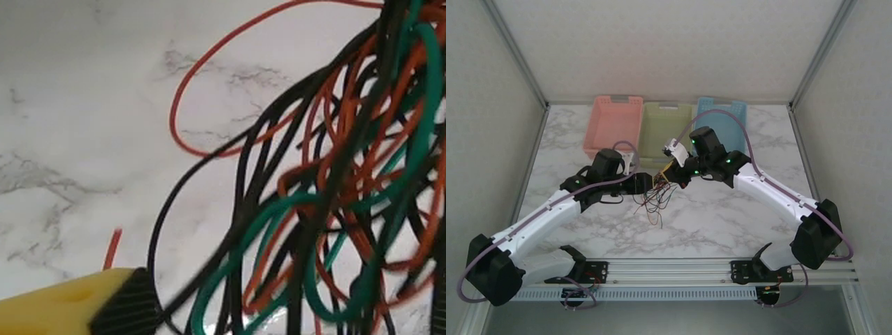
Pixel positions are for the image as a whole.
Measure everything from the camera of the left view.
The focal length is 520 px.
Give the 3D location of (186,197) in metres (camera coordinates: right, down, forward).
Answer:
(-0.017, 0.014, 0.262)

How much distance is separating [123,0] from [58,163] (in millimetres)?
81

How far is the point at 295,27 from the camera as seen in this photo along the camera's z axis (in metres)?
0.295

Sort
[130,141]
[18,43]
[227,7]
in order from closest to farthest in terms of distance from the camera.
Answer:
[18,43] → [130,141] → [227,7]

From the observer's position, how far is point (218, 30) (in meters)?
0.272

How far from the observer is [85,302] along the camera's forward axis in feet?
0.269

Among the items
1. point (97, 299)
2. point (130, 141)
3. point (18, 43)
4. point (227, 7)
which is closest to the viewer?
point (97, 299)

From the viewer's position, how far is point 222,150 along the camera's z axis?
26.8 centimetres

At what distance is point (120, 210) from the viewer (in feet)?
0.811

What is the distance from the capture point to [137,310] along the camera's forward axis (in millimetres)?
89

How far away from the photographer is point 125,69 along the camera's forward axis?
9.80 inches

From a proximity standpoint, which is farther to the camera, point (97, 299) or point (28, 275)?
point (28, 275)

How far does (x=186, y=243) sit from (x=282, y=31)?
0.128 m

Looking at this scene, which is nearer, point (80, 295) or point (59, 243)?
point (80, 295)

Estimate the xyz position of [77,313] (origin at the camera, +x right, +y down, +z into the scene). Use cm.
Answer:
(-2.0, 2.0, 7.8)

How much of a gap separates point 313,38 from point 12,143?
170 mm

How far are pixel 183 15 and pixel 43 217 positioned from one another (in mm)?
115

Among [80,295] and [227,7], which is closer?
[80,295]

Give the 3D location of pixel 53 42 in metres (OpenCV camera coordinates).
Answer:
(-0.073, -0.054, 0.234)

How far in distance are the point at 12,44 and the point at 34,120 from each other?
32 mm

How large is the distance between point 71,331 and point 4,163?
0.552 ft

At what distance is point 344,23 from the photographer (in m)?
0.312

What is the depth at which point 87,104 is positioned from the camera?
0.241 meters
